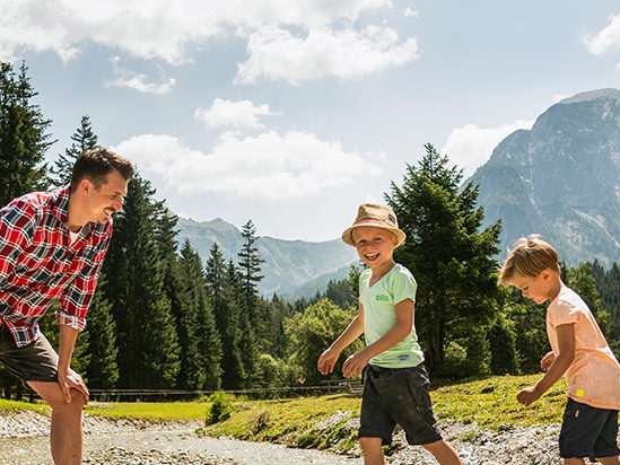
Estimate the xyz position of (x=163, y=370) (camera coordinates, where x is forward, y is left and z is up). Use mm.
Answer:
(60581, 13012, -12220)

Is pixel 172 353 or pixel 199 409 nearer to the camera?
pixel 199 409

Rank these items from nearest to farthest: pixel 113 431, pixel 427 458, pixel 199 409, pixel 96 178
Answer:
pixel 96 178, pixel 427 458, pixel 113 431, pixel 199 409

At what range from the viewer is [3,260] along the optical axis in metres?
4.98

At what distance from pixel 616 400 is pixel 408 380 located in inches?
61.3

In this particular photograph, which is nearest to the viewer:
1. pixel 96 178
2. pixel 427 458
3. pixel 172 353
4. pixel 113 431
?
pixel 96 178

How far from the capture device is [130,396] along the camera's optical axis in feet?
178

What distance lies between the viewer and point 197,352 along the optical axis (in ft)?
231

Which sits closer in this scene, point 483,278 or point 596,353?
point 596,353

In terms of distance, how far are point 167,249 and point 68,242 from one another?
73.5 m

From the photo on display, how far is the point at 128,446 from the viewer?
20340 millimetres

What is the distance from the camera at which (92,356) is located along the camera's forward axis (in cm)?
5161

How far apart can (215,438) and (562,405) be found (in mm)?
18190

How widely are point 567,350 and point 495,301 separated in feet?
113

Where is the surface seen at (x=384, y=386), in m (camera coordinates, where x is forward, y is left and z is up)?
(5.36, -0.55, -1.18)

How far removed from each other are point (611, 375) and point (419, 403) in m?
1.48

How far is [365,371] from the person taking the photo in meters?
5.67

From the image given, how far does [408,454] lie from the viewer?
1325cm

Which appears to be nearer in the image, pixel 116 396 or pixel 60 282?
pixel 60 282

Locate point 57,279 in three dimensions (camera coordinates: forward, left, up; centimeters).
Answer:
(549, 203, -38)

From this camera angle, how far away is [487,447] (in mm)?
12465

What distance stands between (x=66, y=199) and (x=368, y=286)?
2.47 metres

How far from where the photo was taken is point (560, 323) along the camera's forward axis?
18.3 feet
